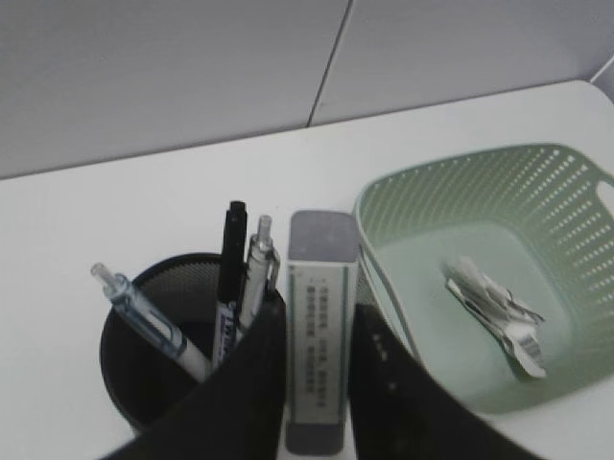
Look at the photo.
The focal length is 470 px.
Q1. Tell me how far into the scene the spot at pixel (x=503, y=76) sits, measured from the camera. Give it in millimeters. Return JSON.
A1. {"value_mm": 499}

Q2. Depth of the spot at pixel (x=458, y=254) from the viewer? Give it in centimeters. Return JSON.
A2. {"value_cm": 38.3}

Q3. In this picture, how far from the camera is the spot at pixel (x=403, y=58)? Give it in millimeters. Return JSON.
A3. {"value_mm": 406}

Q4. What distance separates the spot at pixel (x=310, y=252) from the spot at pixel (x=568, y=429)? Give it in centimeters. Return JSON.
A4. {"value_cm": 33.1}

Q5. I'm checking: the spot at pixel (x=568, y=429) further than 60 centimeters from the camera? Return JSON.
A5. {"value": false}

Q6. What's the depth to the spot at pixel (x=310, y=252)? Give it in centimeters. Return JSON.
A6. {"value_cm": 10.2}

